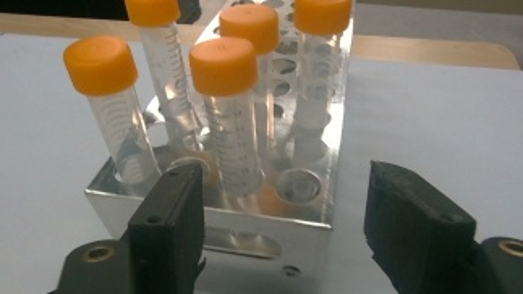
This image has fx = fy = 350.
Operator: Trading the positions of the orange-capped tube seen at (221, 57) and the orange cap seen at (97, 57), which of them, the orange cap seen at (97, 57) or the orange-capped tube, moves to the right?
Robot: the orange cap
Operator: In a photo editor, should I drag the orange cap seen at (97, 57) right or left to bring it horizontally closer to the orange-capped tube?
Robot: right
